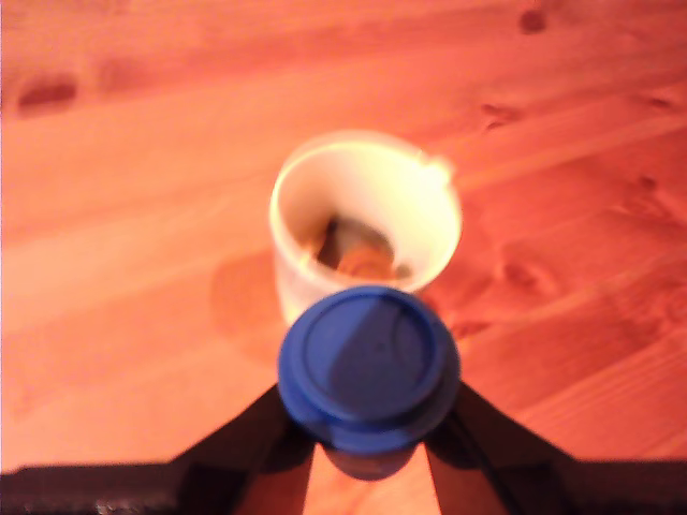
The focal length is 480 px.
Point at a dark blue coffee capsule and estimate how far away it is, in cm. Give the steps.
Pixel: (367, 363)
Edges: (306, 310), (429, 433)
Apparent size = sqrt((429 - 306)**2 + (433 - 310)**2) = 174 px
Actual size ~ 3.4 cm
Depth = focal length * actual size / apparent size = 480 * 3.4 / 174 = 9.4 cm
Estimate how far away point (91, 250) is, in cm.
26.8
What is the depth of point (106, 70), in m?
0.338
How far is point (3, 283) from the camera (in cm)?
25.1
